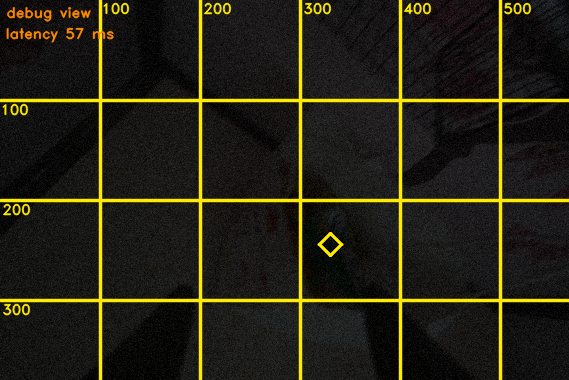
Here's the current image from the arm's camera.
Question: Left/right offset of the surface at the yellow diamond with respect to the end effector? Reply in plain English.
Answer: The sideways correction needed to align the end effector with the surface at the yellow diamond is 7.0 cm right.

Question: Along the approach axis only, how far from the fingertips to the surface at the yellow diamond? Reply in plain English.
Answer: Ignoring sideways offset, the surface at the yellow diamond is ahead of the fingertips along the gripper's pointing direction by 14.6 cm.

